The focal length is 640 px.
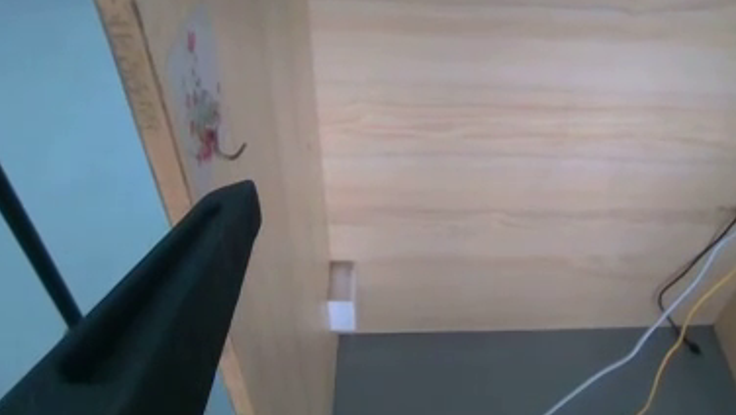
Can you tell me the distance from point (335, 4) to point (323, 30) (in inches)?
1.33

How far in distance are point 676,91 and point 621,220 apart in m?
0.234

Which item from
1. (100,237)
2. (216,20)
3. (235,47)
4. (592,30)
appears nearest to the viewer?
(216,20)

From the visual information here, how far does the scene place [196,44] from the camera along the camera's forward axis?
32.5 centimetres

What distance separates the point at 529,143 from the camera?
0.877 m

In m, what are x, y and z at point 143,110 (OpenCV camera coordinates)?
(-0.088, -0.038, 0.283)

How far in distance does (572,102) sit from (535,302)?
411 mm

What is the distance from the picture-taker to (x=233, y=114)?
0.400 metres

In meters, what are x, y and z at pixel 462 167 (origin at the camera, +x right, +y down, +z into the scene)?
(0.132, -0.053, 0.905)

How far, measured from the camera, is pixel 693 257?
3.405 ft

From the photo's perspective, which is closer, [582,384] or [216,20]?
[216,20]

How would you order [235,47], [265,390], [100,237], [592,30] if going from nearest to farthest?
[235,47], [265,390], [592,30], [100,237]

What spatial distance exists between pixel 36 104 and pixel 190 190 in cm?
169.9

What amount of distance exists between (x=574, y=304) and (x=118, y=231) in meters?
1.005

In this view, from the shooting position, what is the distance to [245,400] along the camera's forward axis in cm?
44.7

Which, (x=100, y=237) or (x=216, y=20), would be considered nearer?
(x=216, y=20)

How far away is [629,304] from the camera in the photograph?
1.122 meters

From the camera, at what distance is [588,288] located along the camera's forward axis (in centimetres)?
108.9

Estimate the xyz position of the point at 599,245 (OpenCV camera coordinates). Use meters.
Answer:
(0.370, 0.063, 1.017)

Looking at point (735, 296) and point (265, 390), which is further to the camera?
point (735, 296)

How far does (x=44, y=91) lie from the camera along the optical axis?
1861 mm

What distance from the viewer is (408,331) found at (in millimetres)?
1160

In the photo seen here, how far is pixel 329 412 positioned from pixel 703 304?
26.73 inches
